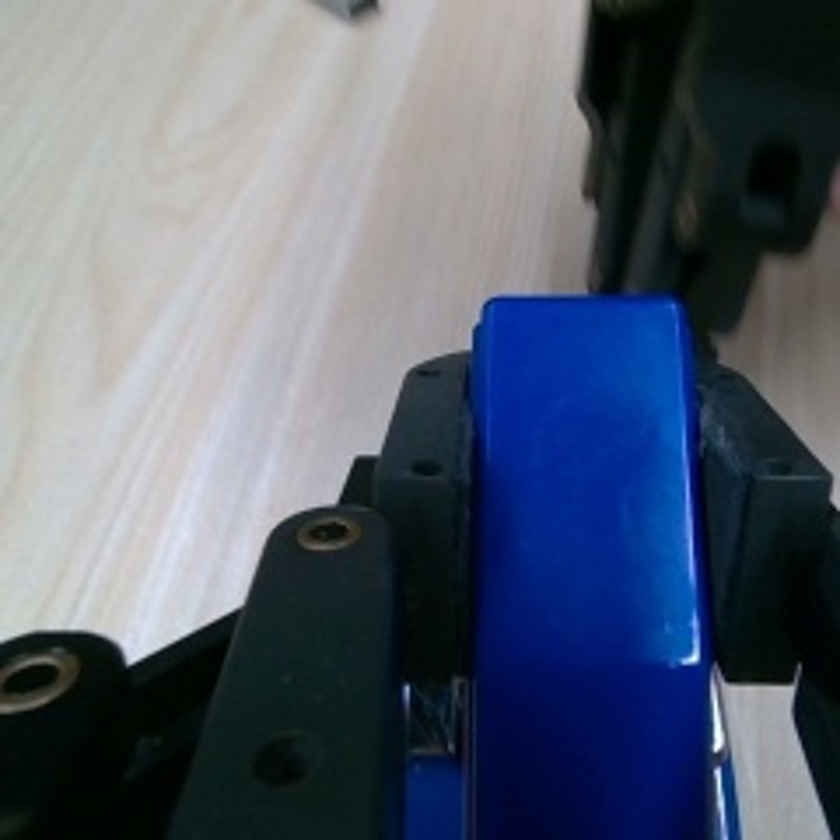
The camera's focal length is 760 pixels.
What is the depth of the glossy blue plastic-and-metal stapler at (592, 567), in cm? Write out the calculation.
Actual span ≈ 2.0 cm
Edges: (479, 569), (699, 567)
Span in the image = √((699 − 479)² + (569 − 567)²) = 220 px
Distance = focal length × actual span ÷ span in the image = 760 × 2.0 ÷ 220 = 6.9 cm
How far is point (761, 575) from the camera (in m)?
0.068
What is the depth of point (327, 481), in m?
0.176
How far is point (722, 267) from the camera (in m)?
0.113
